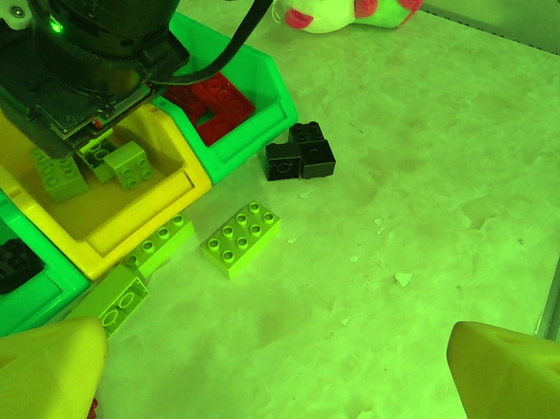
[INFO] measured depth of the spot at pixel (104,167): 12.4 inches
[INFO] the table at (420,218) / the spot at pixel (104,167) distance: 11.6 inches
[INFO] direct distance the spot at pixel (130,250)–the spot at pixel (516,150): 15.8 inches
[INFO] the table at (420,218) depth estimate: 12.5 inches
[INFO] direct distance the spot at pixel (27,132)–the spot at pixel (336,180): 10.0 inches
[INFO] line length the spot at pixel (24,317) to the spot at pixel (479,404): 10.1 inches
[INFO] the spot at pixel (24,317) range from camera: 8.8 inches
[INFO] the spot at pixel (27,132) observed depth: 8.2 inches
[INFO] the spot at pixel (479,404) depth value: 3.2 inches
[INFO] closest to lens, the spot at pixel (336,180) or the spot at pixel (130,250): the spot at pixel (130,250)
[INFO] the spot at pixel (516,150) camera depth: 14.7 inches
